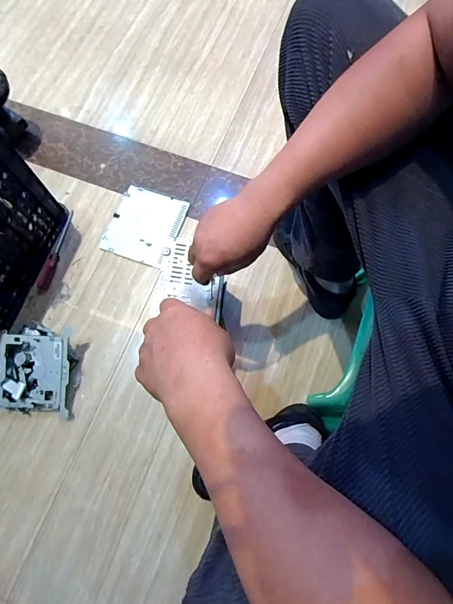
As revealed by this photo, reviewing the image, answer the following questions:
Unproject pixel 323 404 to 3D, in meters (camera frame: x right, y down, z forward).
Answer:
(0.171, 0.179, 0.576)

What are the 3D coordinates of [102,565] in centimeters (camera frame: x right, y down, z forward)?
(-23.0, 48.9, 61.0)

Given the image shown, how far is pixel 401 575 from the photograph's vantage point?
175 mm

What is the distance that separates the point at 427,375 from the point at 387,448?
0.078 meters

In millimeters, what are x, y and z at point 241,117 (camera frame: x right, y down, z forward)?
(39, -486, 864)

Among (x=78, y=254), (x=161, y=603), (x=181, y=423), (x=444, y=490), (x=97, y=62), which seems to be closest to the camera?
(x=181, y=423)

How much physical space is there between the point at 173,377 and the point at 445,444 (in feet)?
0.760

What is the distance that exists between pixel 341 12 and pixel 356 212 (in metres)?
0.222

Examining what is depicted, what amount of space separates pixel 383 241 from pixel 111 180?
0.680 m

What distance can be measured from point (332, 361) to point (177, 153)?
624 mm

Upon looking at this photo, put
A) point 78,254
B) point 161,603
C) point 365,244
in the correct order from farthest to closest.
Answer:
1. point 78,254
2. point 161,603
3. point 365,244

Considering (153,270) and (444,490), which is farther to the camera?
(153,270)

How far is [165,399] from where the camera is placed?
24.4cm

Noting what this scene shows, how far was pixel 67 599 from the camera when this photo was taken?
597mm

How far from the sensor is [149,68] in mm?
913

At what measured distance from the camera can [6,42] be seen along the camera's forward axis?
0.932 metres

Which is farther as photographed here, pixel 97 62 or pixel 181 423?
pixel 97 62

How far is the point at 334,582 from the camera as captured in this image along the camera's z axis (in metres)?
0.170

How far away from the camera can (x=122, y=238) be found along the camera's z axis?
2.525ft

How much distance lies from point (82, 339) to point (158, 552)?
0.436 metres

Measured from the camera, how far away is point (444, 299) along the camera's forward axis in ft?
1.032

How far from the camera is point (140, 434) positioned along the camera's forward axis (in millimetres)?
655

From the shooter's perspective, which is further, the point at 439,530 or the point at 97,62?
the point at 97,62
